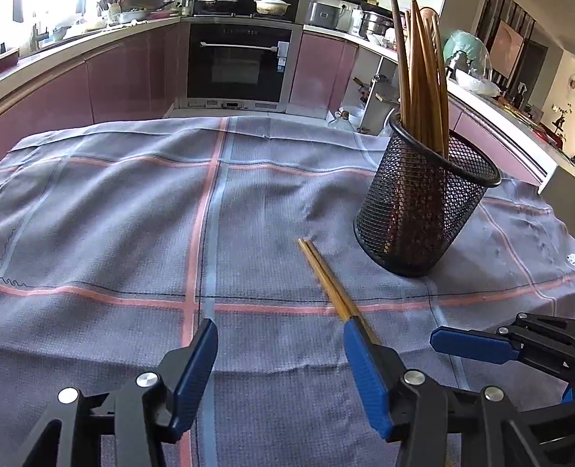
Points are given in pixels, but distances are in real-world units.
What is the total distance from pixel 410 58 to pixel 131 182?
25.5 cm

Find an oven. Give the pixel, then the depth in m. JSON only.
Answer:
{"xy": [238, 62], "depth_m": 1.901}

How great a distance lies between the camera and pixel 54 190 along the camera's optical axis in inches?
7.68

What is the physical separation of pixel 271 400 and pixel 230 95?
2.366 meters

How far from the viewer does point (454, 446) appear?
0.111m

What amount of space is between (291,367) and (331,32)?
2.306 m

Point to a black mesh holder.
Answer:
(417, 210)

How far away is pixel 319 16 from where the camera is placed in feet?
5.724

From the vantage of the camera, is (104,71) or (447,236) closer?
(447,236)

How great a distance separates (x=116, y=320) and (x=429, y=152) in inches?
8.03

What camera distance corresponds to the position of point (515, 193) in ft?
1.268

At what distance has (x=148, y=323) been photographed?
141 millimetres

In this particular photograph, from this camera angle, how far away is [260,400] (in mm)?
126

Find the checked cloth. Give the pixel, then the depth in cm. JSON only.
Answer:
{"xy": [92, 229], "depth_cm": 17.8}

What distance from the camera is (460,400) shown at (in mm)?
69

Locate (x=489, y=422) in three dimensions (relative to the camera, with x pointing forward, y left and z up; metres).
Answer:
(0.052, -0.059, -0.052)

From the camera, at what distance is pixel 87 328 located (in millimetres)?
126

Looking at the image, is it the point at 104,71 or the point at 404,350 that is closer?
the point at 404,350

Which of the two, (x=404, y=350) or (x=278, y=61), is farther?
(x=278, y=61)

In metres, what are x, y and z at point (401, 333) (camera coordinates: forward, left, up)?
(0.169, -0.076, -0.065)
